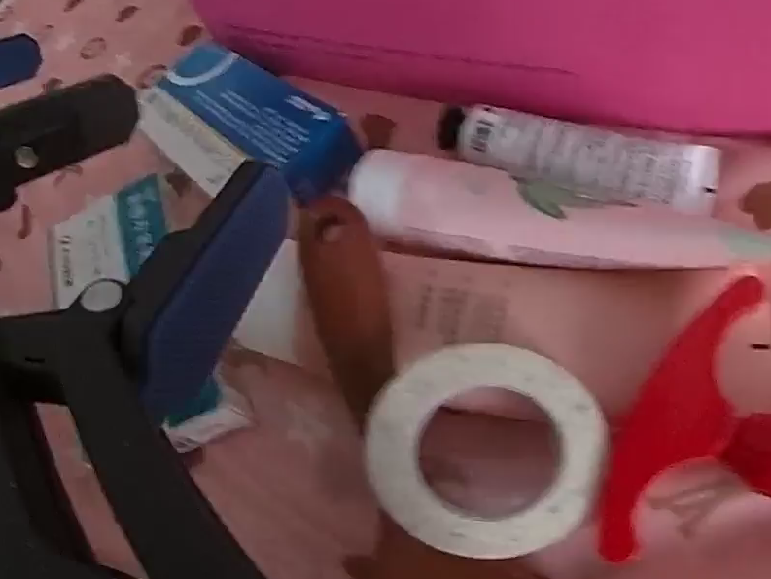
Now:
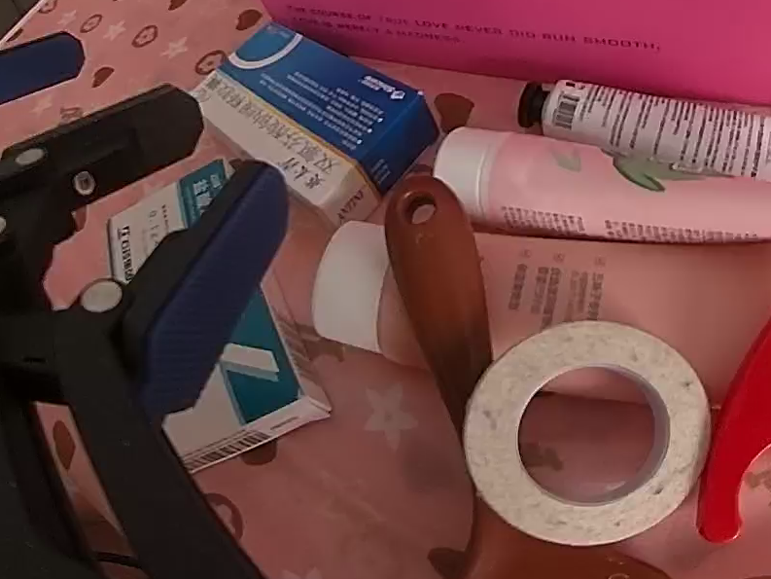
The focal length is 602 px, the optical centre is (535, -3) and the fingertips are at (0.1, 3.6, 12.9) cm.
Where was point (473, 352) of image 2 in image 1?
[376, 369]
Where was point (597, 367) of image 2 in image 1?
[494, 387]
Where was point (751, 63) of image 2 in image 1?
[666, 91]
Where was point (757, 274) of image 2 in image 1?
[659, 302]
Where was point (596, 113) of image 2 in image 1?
[511, 138]
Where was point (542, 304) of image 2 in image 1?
[446, 324]
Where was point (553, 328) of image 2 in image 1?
[451, 348]
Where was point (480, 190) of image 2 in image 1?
[394, 211]
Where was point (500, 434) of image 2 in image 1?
[398, 448]
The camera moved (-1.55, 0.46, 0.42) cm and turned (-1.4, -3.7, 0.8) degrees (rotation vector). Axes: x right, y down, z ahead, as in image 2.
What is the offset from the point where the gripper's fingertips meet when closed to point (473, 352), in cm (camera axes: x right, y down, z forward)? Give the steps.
Same point in image 1: (376, 369)
Lens distortion: too large to triangulate
Depth by eye ≈ 13.4 cm
Right of the camera ≈ -1.6 cm
Down from the camera ≈ 9.1 cm
Offset = (right, down, depth) - fingertips = (-1.6, 9.1, 13.4) - (0.1, 3.6, 12.9) = (-1.7, 5.5, 0.5) cm
If I closed now, would that point be between the fingertips? no
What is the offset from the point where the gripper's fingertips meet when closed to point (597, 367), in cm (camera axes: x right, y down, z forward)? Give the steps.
Same point in image 1: (494, 387)
Lens distortion: too large to triangulate
Depth by eye ≈ 13.4 cm
Right of the camera ≈ 1.6 cm
Down from the camera ≈ 9.6 cm
Offset = (right, down, depth) - fingertips = (1.6, 9.6, 13.4) - (0.1, 3.6, 12.9) = (1.5, 6.0, 0.5) cm
If I closed now, would that point be between the fingertips? no
